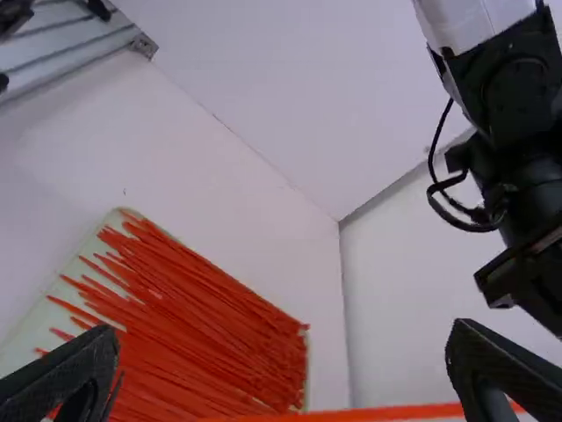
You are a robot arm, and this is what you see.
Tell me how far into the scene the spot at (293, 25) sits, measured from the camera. Around 0.683m.
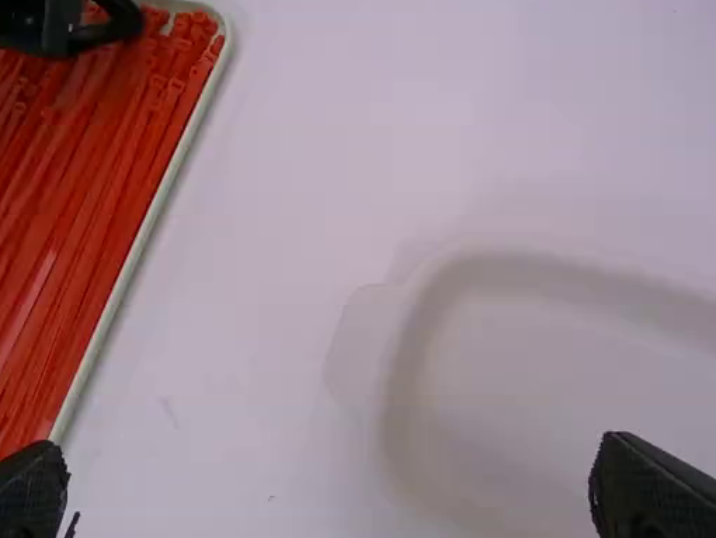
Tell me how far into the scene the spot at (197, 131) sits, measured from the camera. Around 0.350m.
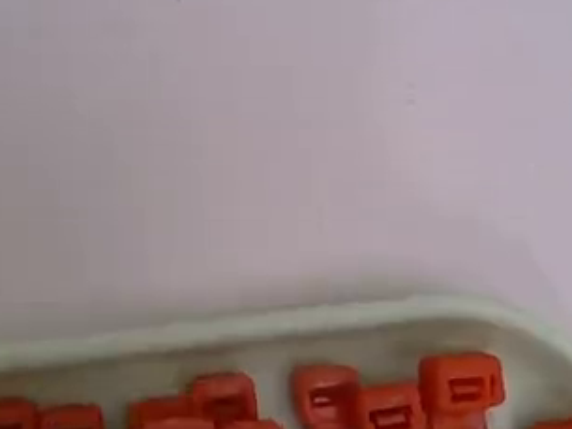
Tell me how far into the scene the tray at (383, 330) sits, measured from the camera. Around 0.113m.
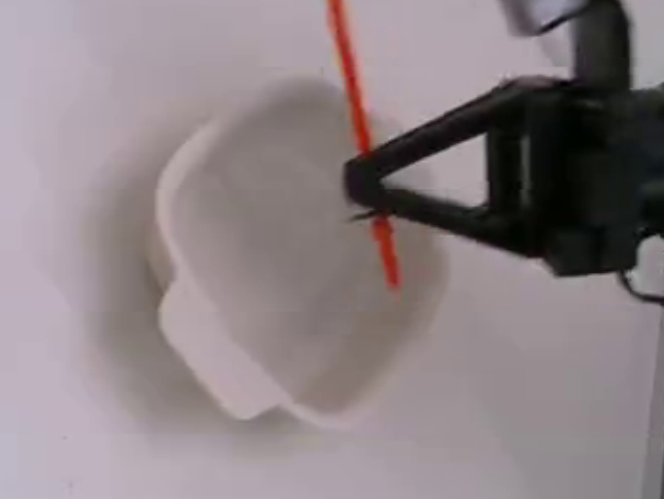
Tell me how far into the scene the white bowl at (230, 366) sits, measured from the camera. Around 0.285m.
